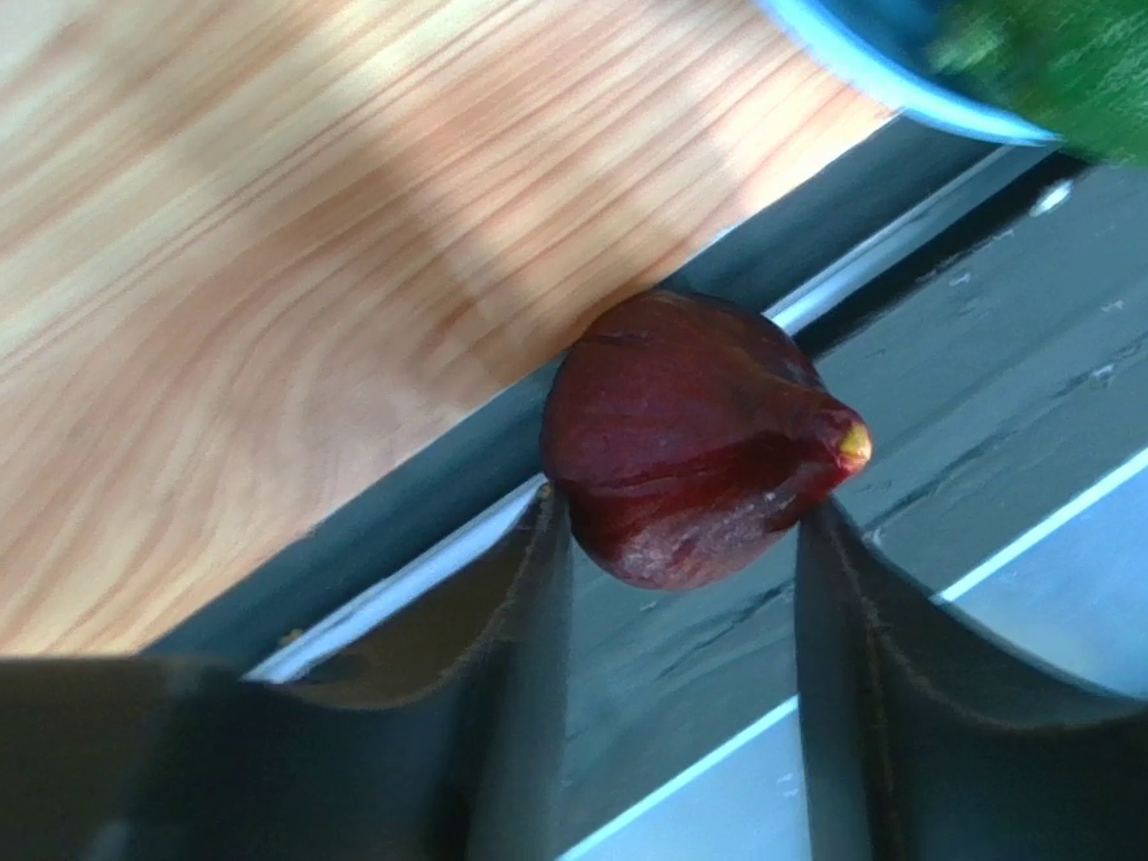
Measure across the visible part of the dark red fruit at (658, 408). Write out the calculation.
True span ~ 4.7 cm
Opposite edges: (589, 327), (772, 542)
Span in pixels = sqrt((772 - 589)**2 + (542 - 327)**2) = 282 px
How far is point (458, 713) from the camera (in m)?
0.064
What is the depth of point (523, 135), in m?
0.122
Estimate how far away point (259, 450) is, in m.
0.135
